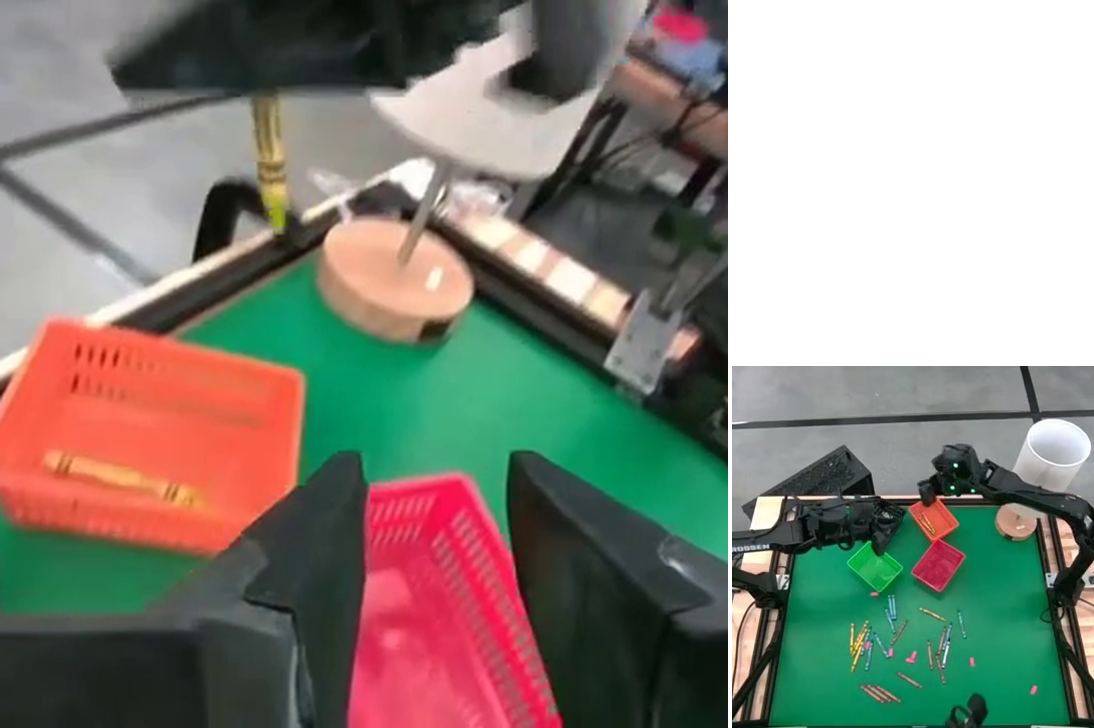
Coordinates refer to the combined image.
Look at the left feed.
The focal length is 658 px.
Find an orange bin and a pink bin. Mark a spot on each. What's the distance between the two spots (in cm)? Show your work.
Orange bin: pixel (138, 433), depth ≈ 40.5 cm
Pink bin: pixel (421, 609), depth ≈ 39.8 cm
Offset in the image plane ≈ 20.5 cm
Depth offset = 40.5 - 39.8 = 0.7 cm
Total distance = √(offset in the image plane² + depth offset²) = √(20.5² + 0.7²) = 20.5 cm
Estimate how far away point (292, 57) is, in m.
0.210
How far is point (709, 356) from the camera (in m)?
0.567
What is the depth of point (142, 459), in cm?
39.8
